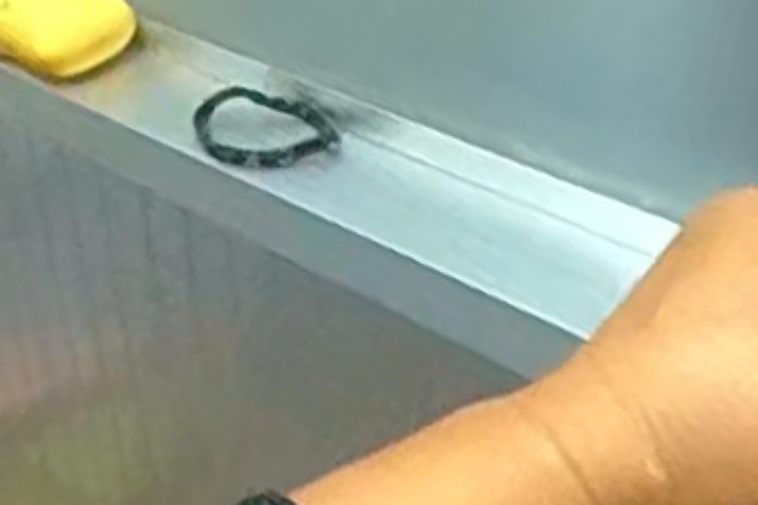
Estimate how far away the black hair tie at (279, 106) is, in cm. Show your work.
Endpoints: (192, 120), (341, 143)
Physical span ≈ 5.5 cm
Apparent span = sqrt((341 - 192)^2 + (143 - 120)^2) = 151 px
Focal length ≈ 1360 px
Depth = focal length * physical span / apparent span = 1360 * 5.5 / 151 = 49.5 cm
